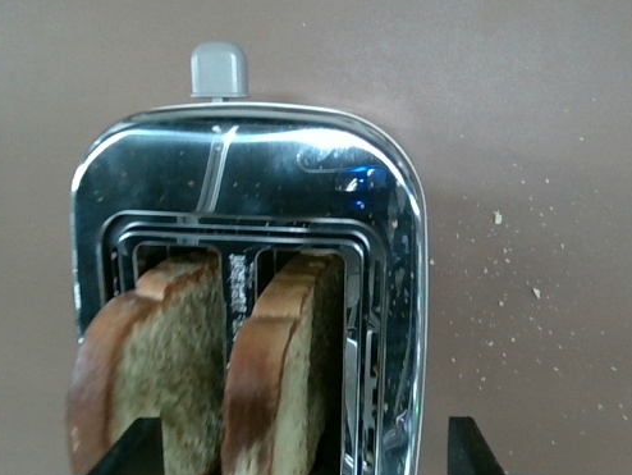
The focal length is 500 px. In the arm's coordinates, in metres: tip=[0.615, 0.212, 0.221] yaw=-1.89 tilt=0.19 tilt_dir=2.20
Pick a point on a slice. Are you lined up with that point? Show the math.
Slice: at (150, 356)
Where the gripper would land: (326, 358)
Error right in the image ≈ -0.064 m
Error up in the image ≈ 0.014 m
Image right, in the arm's axes = (cos(yaw), sin(yaw)) = (cos(-1.89), sin(-1.89)) = (-0.314, -0.949)
Image up, in the arm's axes = (-sin(yaw), cos(yaw)) = (0.949, -0.314)
Move = error right × image right + error up × image up = -0.064 × (-0.314, -0.949) + 0.014 × (0.949, -0.314) = (0.033, 0.056) m
New position = tip + move = (0.615, 0.212) + (0.033, 0.056) = (0.648, 0.268) m
Distance to move = √(0.033² + 0.056²) = 0.065 m
Lined up (within 0.02 m)? 0.065 ≥ 0.02, so no
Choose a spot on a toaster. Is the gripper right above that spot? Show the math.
Toaster: at (250, 183)
Where the gripper would land: (326, 358)
Error right in the image ≈ -0.026 m
Error up in the image ≈ 0.077 m
Image right, in the arm's axes = (cos(yaw), sin(yaw)) = (cos(-1.89), sin(-1.89)) = (-0.314, -0.949)
Image up, in the arm's axes = (-sin(yaw), cos(yaw)) = (0.949, -0.314)
Move = error right × image right + error up × image up = -0.026 × (-0.314, -0.949) + 0.077 × (0.949, -0.314) = (0.081, 0.000) m
New position = tip + move = (0.615, 0.212) + (0.081, 0.000) = (0.696, 0.212) m
Distance to move = √(0.081² + 0.000²) = 0.081 m
Lined up (within 0.02 m)? 0.081 ≥ 0.02, so no
